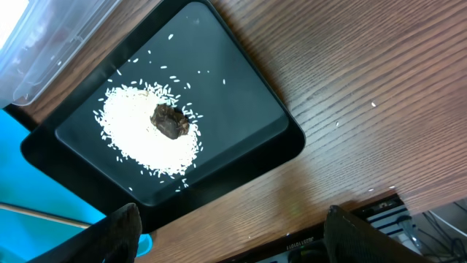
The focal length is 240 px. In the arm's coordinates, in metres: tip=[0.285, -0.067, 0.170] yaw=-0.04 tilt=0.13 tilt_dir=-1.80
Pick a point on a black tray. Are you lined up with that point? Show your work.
Black tray: at (252, 138)
Going straight down, the gripper lands at: (236, 74)
Offset right in the image ~ 0.019 m
Offset up in the image ~ -0.078 m
Image right, in the arm's axes = (cos(yaw), sin(yaw)) = (cos(-0.04), sin(-0.04)) = (0.999, -0.040)
Image up, in the arm's axes = (-sin(yaw), cos(yaw)) = (0.040, 0.999)
Move = offset right * image right + offset up * image up = 0.019 * (0.999, -0.040) + (-0.078) * (0.040, 0.999) = (0.016, -0.079) m
New position = tip + move = (0.285, -0.067) + (0.016, -0.079) = (0.301, -0.146) m
Distance to move = sqrt(0.016**2 + (-0.079)**2) = 0.081 m
Lined up (within 0.02 m)? 0.081 >= 0.02, so no
